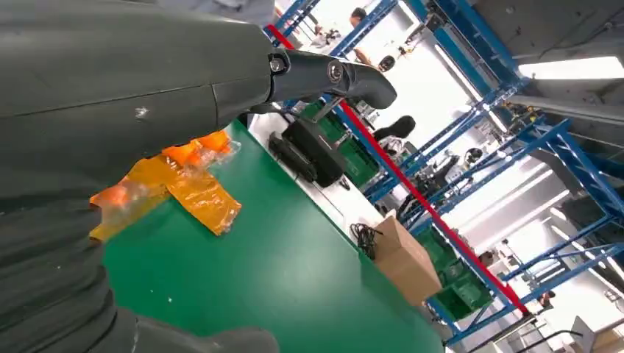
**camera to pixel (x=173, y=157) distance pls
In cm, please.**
~53.8 cm

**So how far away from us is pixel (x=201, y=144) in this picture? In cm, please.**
~59.0 cm

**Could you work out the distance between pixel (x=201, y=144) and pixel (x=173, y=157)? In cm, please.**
~6.5 cm

